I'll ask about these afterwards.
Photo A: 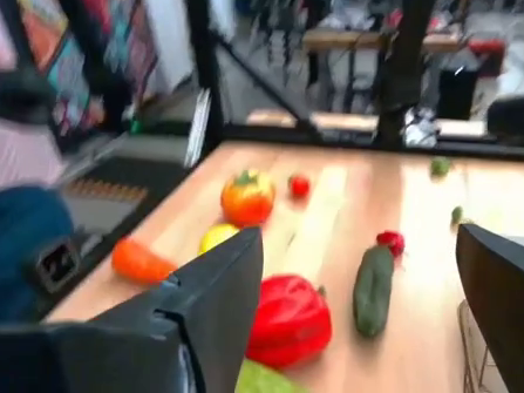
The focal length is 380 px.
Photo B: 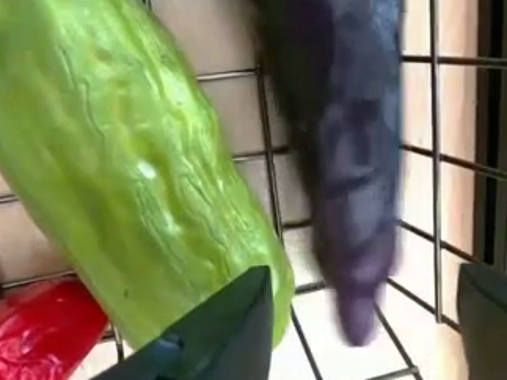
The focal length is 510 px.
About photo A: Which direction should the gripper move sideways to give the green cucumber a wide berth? Left
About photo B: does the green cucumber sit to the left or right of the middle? Left
